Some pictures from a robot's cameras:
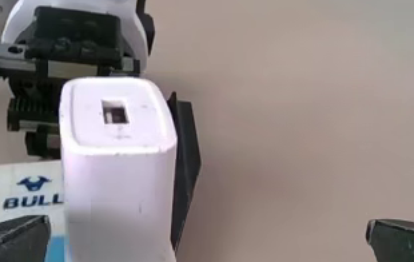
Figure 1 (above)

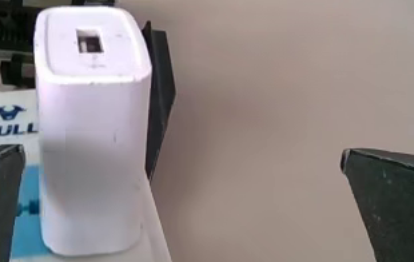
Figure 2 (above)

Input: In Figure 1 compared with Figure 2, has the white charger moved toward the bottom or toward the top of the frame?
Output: toward the bottom
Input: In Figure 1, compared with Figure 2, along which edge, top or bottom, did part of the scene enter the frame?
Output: top
